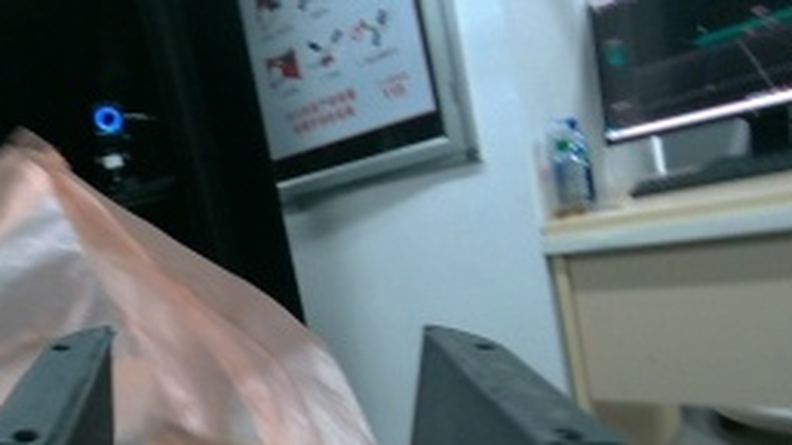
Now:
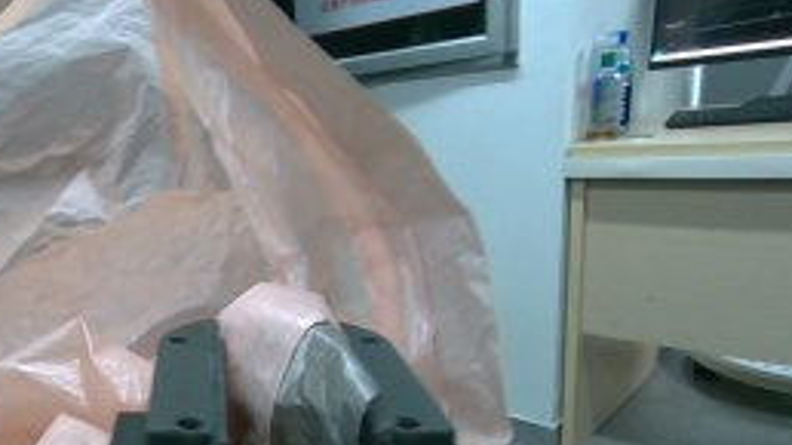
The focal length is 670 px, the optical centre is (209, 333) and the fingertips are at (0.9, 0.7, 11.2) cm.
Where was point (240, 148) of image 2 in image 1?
[148, 327]
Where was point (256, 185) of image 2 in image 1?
[161, 352]
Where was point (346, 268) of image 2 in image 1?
[238, 407]
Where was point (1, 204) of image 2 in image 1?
out of view
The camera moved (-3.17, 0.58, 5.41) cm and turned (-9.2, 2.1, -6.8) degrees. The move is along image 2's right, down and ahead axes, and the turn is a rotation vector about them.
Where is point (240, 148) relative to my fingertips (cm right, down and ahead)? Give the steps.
Match in image 1: (148, 327)
Lens distortion: small
With the camera's turn undone = (148, 327) rotated by (9.2, -2.1, 6.8) degrees = (130, 209)
Disparity in x = 130 − 240 = -110 px
Pixels from centre = 130 − 209 = -79 px
Depth = (focal length × move right − pixels from centre × move ahead) ÷ disparity = (670 × (-3.17) − (-79) × 5.41) ÷ (-110) = (-2123.9 − (-427.39)) ÷ (-110) = -1696.51 ÷ (-110) = 15.4 cm
Right of the camera = (x − centre x) × depth ÷ focal length = (240 − 209) × 15.4 ÷ 670 = 0.7 cm
Down from the camera = (y − centre y) × depth ÷ focal length = (148 − 333) × 15.4 ÷ 670 = -4.3 cm
Offset = (right, down, depth) − fingertips = (0.7, -4.3, 15.4) − (0.9, 0.7, 11.2) = (-0.2, -5.0, 4.2) cm
Would closing now pinch that exact spot? no
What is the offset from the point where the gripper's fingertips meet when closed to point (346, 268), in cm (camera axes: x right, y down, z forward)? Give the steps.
Match in image 1: (238, 407)
Lens distortion: small
With the camera's turn undone = (238, 407) rotated by (9.2, -2.1, 6.8) degrees = (211, 301)
Disparity in x = 211 − 346 = -135 px
Pixels from centre = 211 − 209 = 2 px
Depth = (focal length × move right − pixels from centre × move ahead) ÷ disparity = (670 × (-3.17) − 2 × 5.41) ÷ (-135) = (-2123.9 − 10.82) ÷ (-135) = -2134.72 ÷ (-135) = 15.8 cm
Right of the camera = (x − centre x) × depth ÷ focal length = (346 − 209) × 15.8 ÷ 670 = 3.2 cm
Down from the camera = (y − centre y) × depth ÷ focal length = (268 − 333) × 15.8 ÷ 670 = -1.5 cm
Offset = (right, down, depth) − fingertips = (3.2, -1.5, 15.8) − (0.9, 0.7, 11.2) = (2.3, -2.2, 4.6) cm
Would closing now pinch that exact spot? no
